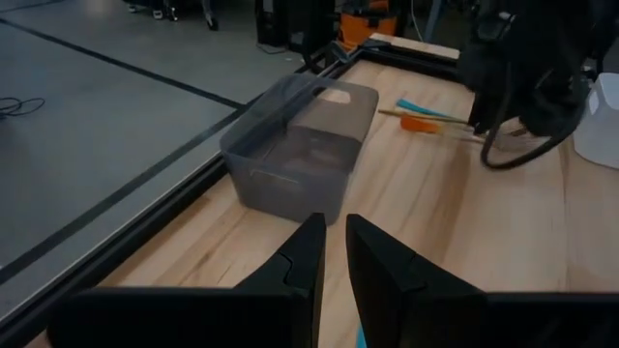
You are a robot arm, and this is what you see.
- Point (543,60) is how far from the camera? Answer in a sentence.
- I'd say 292 mm.
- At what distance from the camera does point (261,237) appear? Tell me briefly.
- Somewhere near 331 mm.
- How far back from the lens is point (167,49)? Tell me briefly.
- About 2899 mm from the camera.
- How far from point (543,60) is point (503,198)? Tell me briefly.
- Around 168 mm.
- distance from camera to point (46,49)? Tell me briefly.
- Approximately 2805 mm.
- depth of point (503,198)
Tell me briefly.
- Looks like 387 mm.
